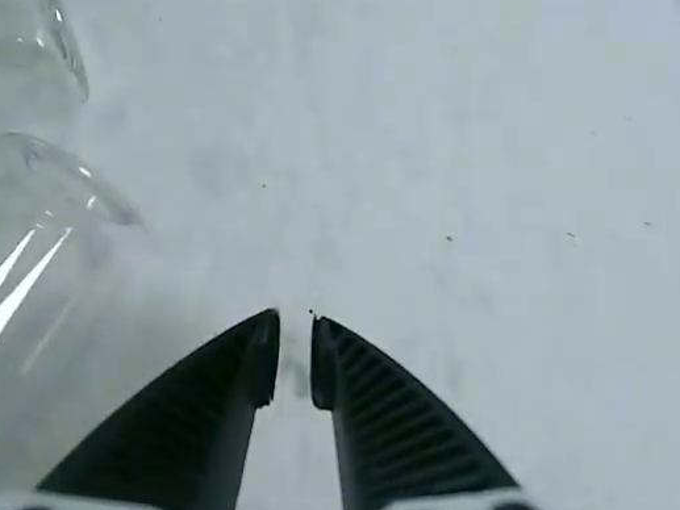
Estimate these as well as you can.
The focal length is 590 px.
From the surface at 389,112 to the surface at 328,302 it is 8 centimetres.
From the lens, the surface at 328,302 is about 18 centimetres away.
Looking at the surface at 342,434 and the surface at 3,29, what sits nearer the lens is the surface at 342,434.
